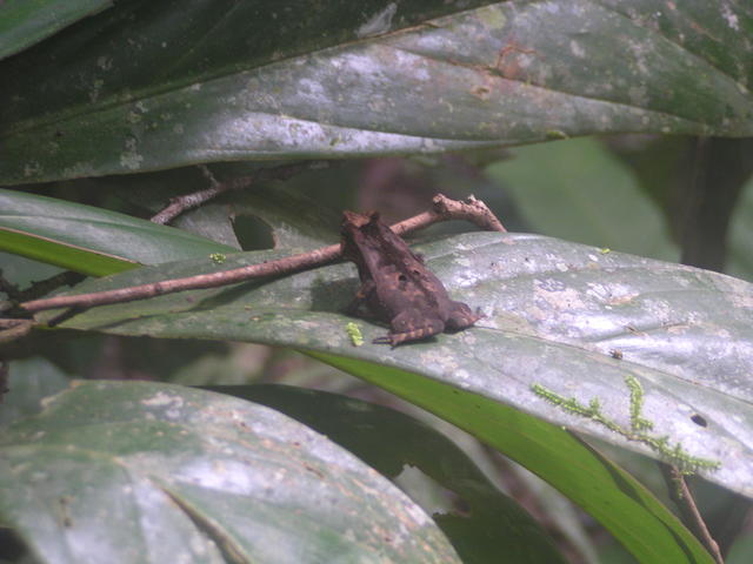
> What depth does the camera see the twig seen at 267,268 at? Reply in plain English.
The depth is 26.7 cm.
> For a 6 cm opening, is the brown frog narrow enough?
Yes
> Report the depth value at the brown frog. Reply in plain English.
Depth: 27.7 cm.
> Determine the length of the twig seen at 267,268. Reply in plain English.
About 12.5 cm, I think.
